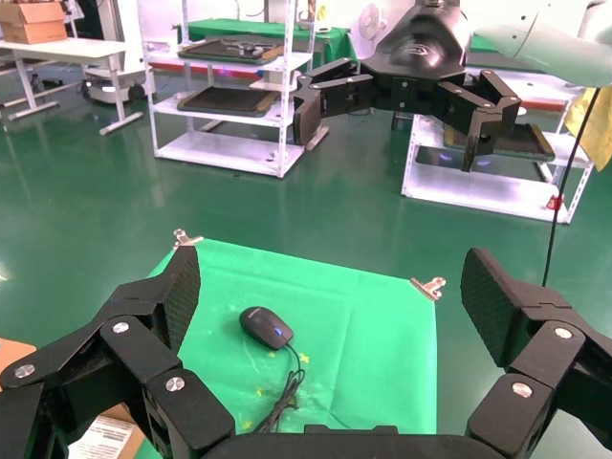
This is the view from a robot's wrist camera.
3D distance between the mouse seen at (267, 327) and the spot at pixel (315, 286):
6.7 inches
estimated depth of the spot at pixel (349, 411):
24.2 inches
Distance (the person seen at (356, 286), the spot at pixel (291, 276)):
No person in this image
